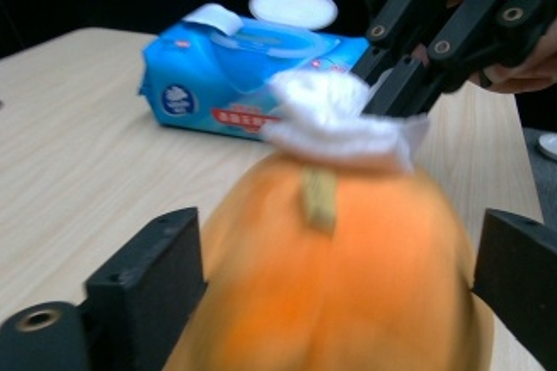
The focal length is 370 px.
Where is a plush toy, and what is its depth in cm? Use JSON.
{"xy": [339, 320], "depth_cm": 9.6}
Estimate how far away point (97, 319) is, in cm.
6.2
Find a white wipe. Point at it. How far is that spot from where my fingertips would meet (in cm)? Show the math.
Where the fingertips would meet: at (338, 229), depth ~ 11.4 cm
White wipe: at (326, 131), depth ~ 11.1 cm
Forward = object depth - fingertip depth = 11.1 - 11.4 = -0.3 cm
Right of the fingertips ~ -0.4 cm
Down from the fingertips ~ -2.9 cm
Straight-line distance = sqrt(forward**2 + right**2 + down**2) = sqrt((-0.3)**2 + (-0.4)**2 + (-2.9)**2) = 2.9 cm
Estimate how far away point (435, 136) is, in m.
0.339
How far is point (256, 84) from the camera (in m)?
0.288
